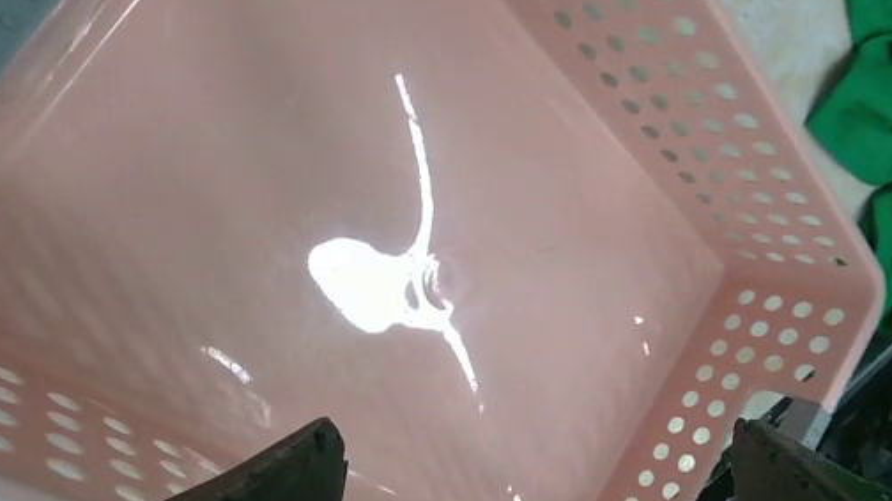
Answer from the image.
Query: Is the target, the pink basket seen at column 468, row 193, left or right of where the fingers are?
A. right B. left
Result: B. left
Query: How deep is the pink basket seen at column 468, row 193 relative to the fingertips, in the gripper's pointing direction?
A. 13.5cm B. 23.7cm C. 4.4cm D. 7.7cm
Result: A. 13.5cm
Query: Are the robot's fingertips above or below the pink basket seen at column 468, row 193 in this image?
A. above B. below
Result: B. below
